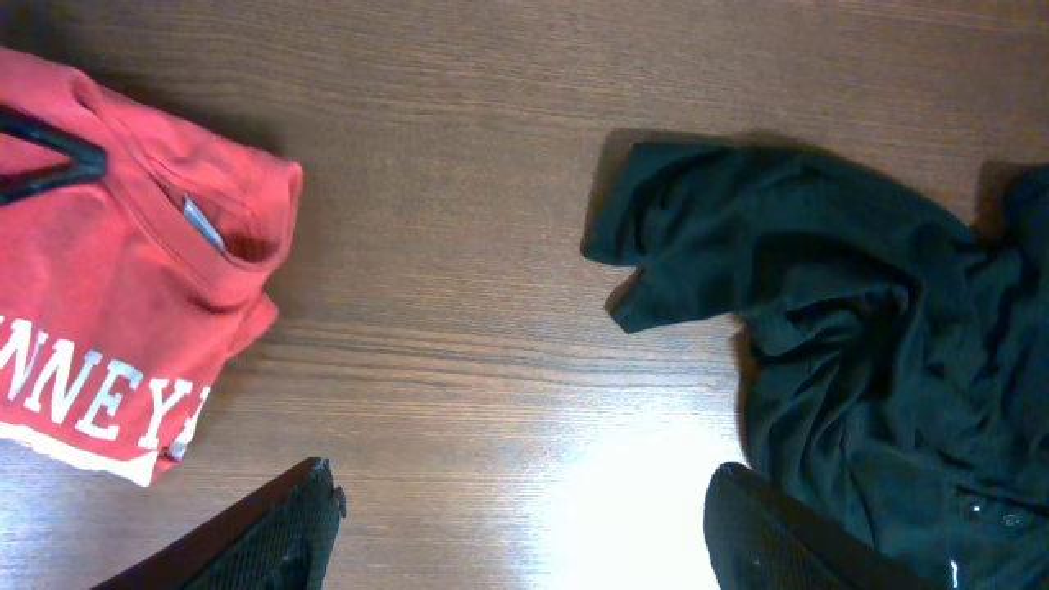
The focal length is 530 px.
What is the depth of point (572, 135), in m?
0.357
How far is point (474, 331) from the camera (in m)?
0.360
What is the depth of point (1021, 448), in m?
0.418
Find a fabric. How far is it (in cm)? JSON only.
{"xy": [136, 304], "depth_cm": 28.2}
